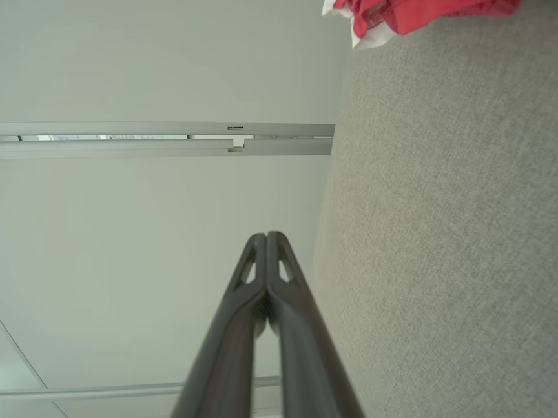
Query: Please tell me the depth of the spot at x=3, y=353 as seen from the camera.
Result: 0.995 metres
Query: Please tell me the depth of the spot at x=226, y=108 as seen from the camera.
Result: 0.687 metres
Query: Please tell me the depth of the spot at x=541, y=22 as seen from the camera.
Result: 0.134 metres
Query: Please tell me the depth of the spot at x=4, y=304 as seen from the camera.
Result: 0.882 metres
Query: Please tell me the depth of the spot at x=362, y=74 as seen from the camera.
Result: 0.315 metres
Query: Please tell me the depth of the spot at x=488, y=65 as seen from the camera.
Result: 0.162 metres
